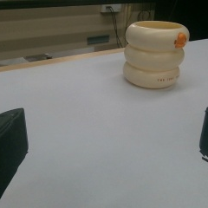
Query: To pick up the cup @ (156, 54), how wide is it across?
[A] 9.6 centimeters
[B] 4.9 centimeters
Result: A
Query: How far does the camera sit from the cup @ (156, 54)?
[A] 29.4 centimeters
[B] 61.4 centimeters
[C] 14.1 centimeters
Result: A
